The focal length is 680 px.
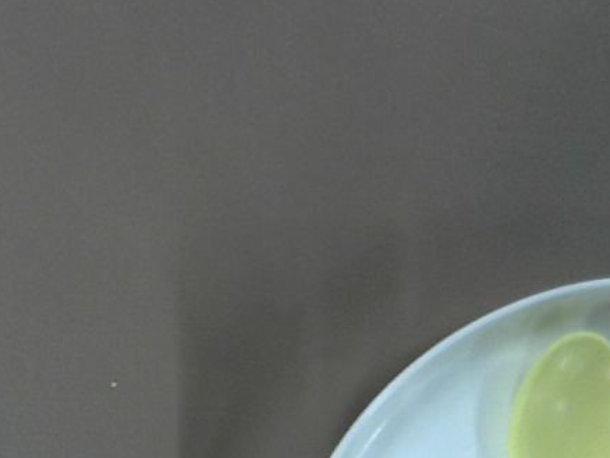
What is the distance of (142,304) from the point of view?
0.193m

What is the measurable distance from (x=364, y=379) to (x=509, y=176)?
0.074m

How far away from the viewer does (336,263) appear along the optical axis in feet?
0.650

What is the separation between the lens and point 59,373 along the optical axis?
191mm

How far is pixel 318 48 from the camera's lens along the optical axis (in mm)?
200

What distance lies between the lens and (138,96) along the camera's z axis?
19.5cm

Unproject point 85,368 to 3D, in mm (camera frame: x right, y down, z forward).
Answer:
(-62, 39, 192)

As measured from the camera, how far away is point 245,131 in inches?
7.76

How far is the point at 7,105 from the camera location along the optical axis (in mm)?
192

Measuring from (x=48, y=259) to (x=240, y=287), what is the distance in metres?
0.054

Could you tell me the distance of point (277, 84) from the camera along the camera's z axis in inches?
7.81

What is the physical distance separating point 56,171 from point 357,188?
0.280 feet

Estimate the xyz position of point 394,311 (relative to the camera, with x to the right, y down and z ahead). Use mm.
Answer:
(26, 24, 199)

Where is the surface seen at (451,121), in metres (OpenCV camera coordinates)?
(0.044, -0.032, 0.203)

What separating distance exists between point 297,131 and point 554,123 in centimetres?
7.8

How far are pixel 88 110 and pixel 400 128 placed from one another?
0.090m

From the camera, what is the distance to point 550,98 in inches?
8.11
